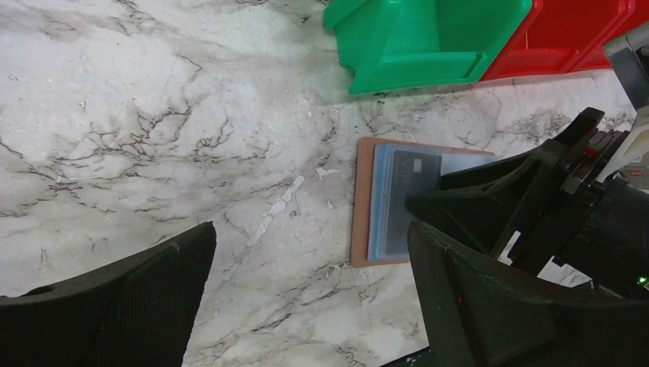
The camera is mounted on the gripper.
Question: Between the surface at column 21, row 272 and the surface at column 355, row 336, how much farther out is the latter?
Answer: By about 3.9 in.

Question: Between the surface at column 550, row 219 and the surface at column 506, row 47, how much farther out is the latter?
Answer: I'd say 2.5 in.

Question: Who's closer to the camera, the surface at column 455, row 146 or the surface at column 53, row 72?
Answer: Going with the surface at column 53, row 72.

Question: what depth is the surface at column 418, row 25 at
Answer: Somewhere near 10.9 in.

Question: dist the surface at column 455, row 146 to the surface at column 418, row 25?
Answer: My estimate is 4.4 in.

